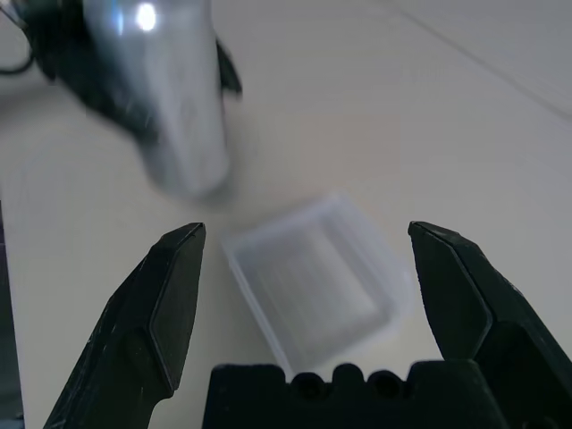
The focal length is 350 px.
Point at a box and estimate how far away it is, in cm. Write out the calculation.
Location: (314, 286)
Edge pixels: (286, 212), (354, 344)
Size in the image = sqrt((354 - 286)^2 + (344 - 212)^2) = 148 px
Physical size: about 12.3 cm
Distance from the camera = focal length * physical size / size in the image = 350 * 12.3 / 148 = 29.1 cm
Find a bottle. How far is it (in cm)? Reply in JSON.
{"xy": [174, 99], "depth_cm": 18.6}
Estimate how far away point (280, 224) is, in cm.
30.4
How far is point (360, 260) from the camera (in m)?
0.285
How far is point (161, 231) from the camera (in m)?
0.304
